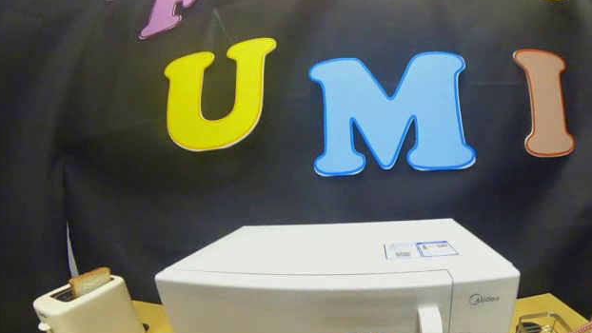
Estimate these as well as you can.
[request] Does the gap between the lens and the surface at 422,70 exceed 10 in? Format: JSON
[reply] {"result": true}
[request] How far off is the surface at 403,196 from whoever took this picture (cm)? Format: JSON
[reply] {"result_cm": 61.0}
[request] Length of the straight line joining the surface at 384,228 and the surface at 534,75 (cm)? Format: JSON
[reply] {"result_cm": 53.6}
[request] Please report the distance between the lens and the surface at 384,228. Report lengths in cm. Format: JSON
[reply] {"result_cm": 45.1}
